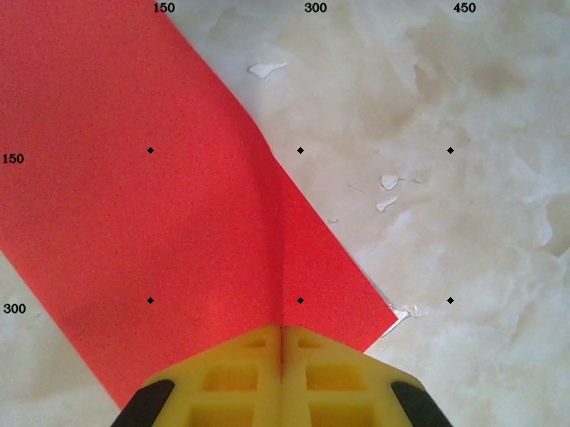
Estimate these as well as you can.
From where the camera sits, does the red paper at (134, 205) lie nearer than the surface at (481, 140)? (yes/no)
Yes.

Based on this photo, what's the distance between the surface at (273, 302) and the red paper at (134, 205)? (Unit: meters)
0.064

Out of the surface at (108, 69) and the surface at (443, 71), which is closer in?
surface at (108, 69)

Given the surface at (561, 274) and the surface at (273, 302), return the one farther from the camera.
surface at (561, 274)

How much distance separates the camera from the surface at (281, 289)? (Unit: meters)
0.135

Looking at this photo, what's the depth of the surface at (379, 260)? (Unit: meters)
0.146

